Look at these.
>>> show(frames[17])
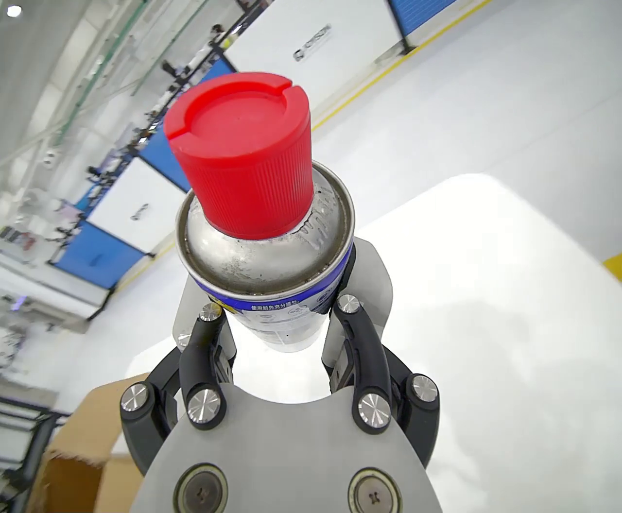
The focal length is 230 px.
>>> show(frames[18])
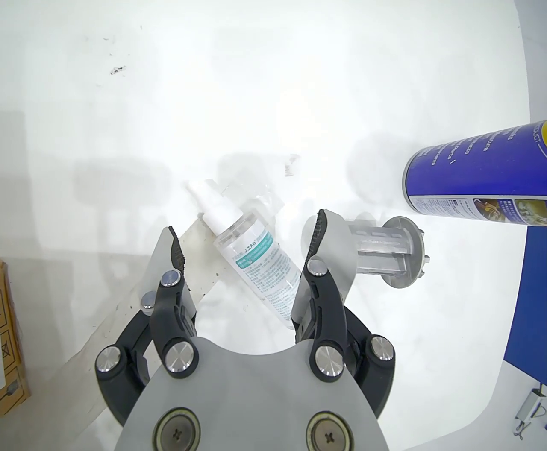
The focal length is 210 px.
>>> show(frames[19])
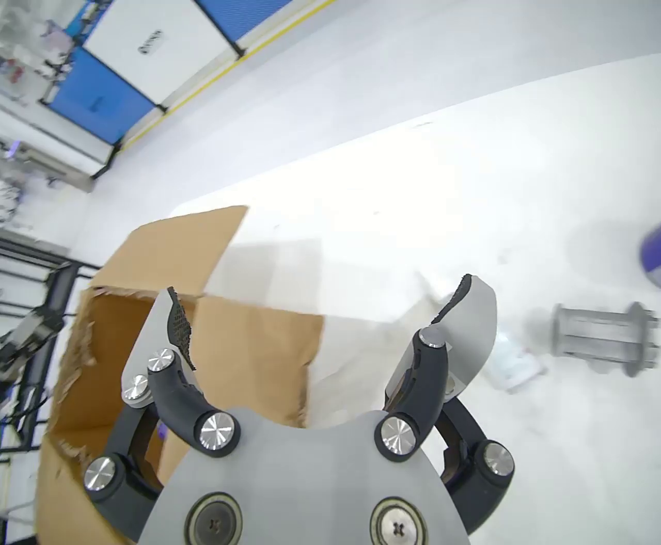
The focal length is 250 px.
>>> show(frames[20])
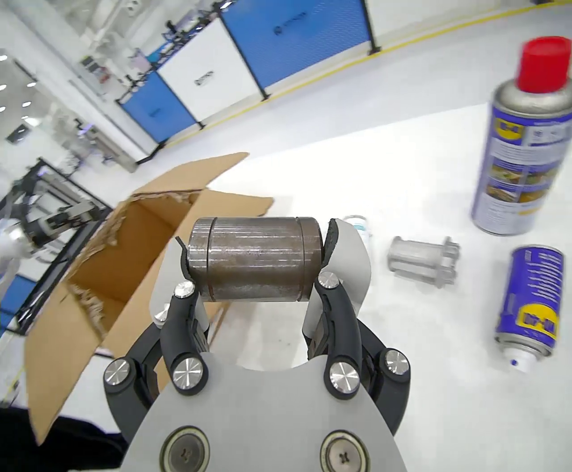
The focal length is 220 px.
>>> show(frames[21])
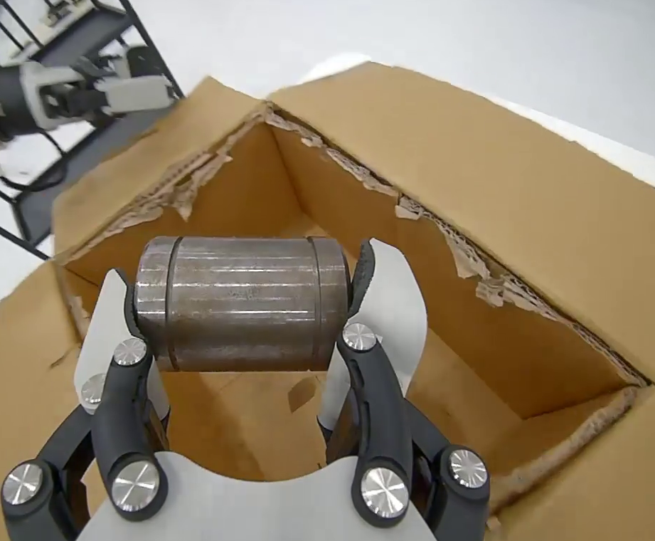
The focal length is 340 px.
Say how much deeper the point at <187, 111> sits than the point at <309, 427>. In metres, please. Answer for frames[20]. Around 3.57m, I think.
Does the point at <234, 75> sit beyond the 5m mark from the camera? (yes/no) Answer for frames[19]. No
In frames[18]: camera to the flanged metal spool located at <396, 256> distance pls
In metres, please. 0.16m.
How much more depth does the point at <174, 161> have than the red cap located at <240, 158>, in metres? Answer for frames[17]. Depth difference is 2.62m.
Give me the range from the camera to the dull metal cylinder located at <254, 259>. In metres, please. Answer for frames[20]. Roughly 0.11m.
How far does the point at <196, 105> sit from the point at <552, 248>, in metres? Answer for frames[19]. Around 3.36m, point to point.
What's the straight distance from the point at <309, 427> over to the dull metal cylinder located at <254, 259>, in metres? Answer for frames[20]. Looks like 0.07m.
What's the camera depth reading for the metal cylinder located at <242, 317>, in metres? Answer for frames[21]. Depth: 0.10m.
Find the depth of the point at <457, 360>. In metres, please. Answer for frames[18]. About 0.22m.
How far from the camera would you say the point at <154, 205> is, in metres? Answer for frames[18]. Looks like 0.17m.
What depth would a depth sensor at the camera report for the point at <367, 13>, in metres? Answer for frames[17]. The depth is 1.87m.
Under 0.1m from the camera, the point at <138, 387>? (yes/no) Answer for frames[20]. Yes
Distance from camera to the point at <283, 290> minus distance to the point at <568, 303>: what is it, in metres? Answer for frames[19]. Roughly 0.18m farther from the camera.
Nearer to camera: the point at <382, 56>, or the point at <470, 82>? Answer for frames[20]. The point at <470, 82>, by the look of it.
